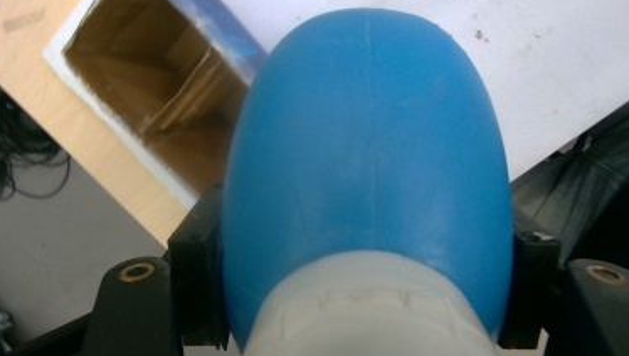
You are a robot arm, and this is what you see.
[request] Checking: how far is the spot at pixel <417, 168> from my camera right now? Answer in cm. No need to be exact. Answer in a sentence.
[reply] The distance from the camera to the spot at pixel <417, 168> is 7 cm.
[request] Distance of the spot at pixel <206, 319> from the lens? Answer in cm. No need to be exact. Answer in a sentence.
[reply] The z-distance from the camera to the spot at pixel <206, 319> is 8 cm.
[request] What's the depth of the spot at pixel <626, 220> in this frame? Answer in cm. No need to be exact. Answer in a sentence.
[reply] From the lens, the spot at pixel <626, 220> is about 49 cm away.
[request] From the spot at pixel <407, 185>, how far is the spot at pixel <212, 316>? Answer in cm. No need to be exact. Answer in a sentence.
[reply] The distance separating the spot at pixel <407, 185> and the spot at pixel <212, 316> is roughly 5 cm.
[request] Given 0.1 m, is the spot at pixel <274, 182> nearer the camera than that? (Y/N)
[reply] Y
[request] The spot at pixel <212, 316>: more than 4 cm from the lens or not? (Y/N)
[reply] Y
